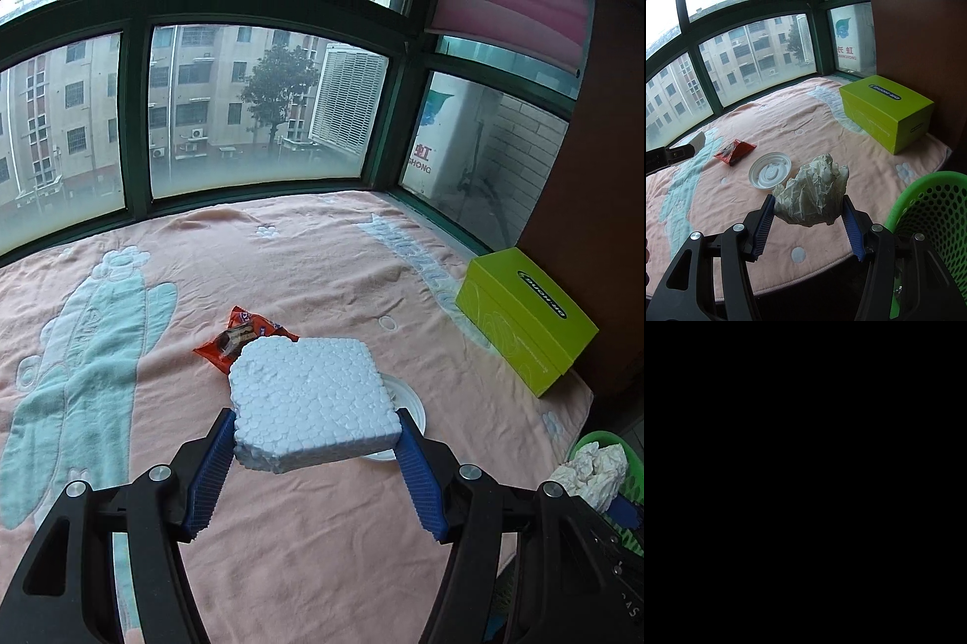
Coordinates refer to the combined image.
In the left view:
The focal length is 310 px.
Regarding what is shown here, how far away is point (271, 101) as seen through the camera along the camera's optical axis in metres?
0.52

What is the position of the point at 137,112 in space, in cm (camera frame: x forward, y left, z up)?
(36.4, 31.4, 37.3)

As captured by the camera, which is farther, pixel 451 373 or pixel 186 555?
pixel 451 373

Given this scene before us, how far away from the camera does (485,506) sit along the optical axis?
0.06m

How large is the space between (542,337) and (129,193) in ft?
2.36

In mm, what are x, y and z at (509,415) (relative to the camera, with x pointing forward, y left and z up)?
(316, -235, -113)

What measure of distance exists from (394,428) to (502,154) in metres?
1.29

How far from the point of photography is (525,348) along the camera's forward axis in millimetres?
350

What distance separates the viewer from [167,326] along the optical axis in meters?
0.33

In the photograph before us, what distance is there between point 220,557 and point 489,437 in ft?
0.98

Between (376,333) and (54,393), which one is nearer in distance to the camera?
(54,393)

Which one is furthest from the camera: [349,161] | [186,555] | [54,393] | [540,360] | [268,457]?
[349,161]

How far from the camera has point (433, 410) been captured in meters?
0.31

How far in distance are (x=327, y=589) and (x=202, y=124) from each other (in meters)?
0.72

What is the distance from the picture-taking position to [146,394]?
0.26 metres

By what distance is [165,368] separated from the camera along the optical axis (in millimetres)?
288

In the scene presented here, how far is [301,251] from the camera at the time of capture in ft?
1.61
